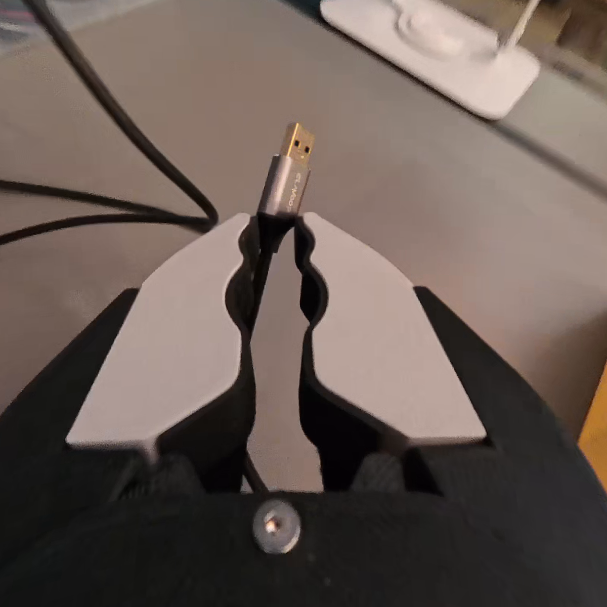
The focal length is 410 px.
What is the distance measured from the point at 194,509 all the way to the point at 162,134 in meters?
0.273

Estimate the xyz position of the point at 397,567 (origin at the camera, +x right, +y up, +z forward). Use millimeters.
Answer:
(11, -29, 53)

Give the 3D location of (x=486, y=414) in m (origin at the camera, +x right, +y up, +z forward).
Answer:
(0.030, -0.017, 0.073)

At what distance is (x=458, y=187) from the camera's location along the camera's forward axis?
31.9 cm

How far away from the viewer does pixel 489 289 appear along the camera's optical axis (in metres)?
0.280

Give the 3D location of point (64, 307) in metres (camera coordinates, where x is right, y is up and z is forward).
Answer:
(-0.122, 0.000, 0.204)

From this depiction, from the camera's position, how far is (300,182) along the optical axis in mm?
137

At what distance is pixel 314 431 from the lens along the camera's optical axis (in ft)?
0.264

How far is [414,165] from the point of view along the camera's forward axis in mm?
319

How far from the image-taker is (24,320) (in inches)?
7.73

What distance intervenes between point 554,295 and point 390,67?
10.31 inches

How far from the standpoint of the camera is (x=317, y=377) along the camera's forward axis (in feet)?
0.252

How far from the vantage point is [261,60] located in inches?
13.19

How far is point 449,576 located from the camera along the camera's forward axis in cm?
5.2
